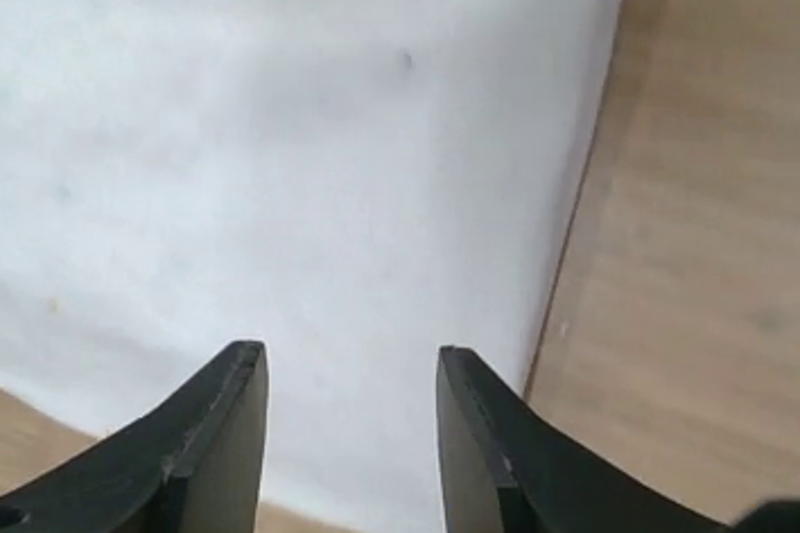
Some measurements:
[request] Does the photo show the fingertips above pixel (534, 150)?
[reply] No.
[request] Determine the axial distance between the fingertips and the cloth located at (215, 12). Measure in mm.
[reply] Looks like 110 mm.
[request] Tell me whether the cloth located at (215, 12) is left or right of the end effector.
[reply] Left, as far as I can tell.
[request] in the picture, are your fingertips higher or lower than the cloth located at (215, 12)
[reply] In the picture, the fingertips appear lower than the cloth located at (215, 12).
